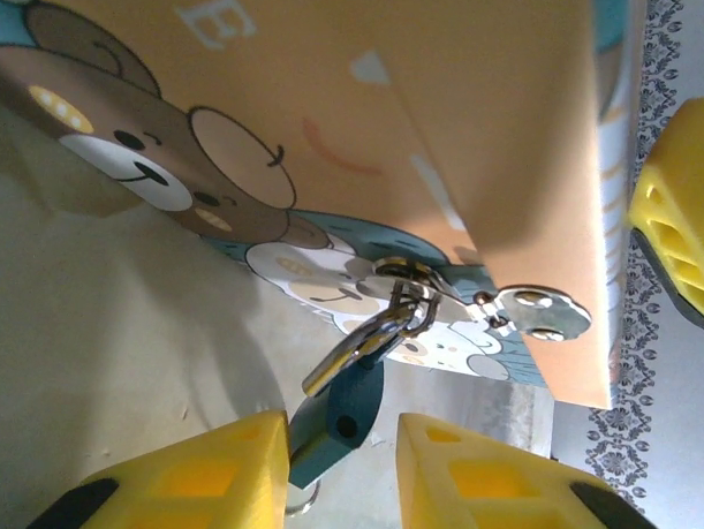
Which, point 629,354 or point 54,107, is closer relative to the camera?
point 54,107

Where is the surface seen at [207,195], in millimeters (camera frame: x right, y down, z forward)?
(-24, -11, 73)

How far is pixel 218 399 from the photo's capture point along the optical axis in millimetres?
98

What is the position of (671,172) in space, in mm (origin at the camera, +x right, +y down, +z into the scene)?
(70, -20, 100)

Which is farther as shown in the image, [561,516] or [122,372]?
[122,372]

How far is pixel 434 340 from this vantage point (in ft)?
0.360

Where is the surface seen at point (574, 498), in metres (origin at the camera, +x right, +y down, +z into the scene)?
(0.030, 0.031, 0.061)

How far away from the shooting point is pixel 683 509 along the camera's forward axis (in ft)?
1.840

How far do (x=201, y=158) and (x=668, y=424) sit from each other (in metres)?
0.691

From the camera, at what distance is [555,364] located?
3.90 inches

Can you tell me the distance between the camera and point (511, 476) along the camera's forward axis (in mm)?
71

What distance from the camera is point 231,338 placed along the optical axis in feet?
0.329

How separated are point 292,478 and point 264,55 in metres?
0.085

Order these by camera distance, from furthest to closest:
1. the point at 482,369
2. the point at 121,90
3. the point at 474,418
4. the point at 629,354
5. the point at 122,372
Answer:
1. the point at 629,354
2. the point at 474,418
3. the point at 482,369
4. the point at 122,372
5. the point at 121,90

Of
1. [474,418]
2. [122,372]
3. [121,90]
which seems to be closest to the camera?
[121,90]

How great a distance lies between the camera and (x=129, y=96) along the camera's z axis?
0.187ft

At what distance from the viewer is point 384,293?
0.313 feet

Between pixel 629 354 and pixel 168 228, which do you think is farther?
pixel 629 354

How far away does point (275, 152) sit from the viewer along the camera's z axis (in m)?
0.061

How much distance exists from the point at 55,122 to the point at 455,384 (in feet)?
0.698

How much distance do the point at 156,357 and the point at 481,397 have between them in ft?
0.769

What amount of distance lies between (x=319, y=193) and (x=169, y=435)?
58 millimetres

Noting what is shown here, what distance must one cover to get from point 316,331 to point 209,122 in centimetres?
7.9
